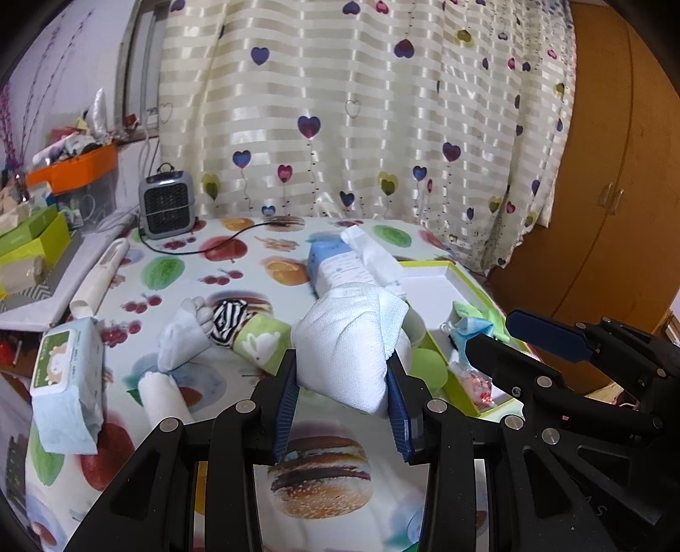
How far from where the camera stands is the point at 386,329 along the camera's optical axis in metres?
0.114

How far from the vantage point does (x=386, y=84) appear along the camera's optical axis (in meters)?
0.530

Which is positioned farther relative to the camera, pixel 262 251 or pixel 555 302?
pixel 555 302

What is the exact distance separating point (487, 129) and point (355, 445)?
941 millimetres

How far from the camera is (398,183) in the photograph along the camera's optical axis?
731mm

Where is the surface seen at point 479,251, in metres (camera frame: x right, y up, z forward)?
(0.601, 0.159, 1.002)

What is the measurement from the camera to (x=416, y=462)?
0.065m

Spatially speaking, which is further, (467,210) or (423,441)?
(467,210)

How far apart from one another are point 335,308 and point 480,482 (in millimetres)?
253

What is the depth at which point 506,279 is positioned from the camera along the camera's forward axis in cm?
102.0

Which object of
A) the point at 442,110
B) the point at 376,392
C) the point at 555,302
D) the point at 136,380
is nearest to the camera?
the point at 376,392

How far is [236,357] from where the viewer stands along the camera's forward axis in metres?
0.277

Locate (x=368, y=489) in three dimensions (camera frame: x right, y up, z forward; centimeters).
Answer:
(2.6, -18.0, 18.3)

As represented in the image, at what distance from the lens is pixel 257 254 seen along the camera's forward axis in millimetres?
447

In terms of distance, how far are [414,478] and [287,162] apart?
2.276 feet

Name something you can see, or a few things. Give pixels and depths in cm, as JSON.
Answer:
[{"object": "box", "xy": [434, 284], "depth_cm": 45.0}, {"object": "tabletop", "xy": [179, 271], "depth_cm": 37.8}]

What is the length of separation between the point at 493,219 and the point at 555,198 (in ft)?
0.990

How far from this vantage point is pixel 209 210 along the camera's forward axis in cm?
61.3
